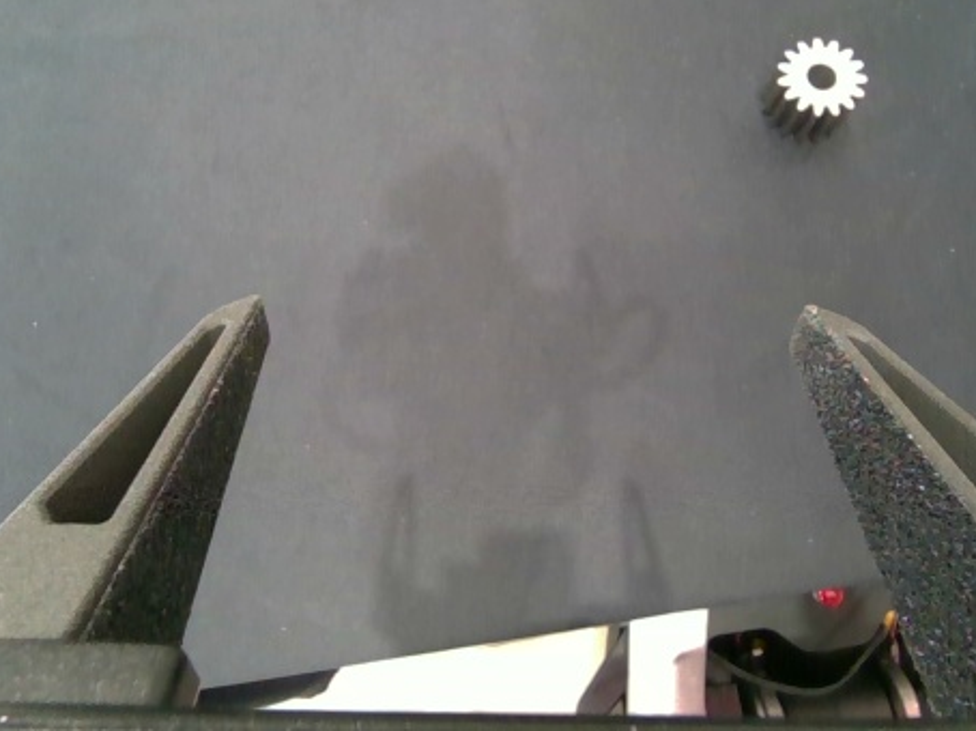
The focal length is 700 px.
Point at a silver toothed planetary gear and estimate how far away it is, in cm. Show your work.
Position in the image: (813, 89)
Endpoints: (778, 69), (851, 111)
Size in pixels = √((851 - 778)² + (111 - 69)²) = 84 px
Actual size ≈ 4.1 cm
Depth = focal length · actual size / size in pixels = 700 · 4.1 / 84 = 34.2 cm
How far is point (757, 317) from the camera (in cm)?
34.5
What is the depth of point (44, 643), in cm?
6.3
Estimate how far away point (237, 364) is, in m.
0.110
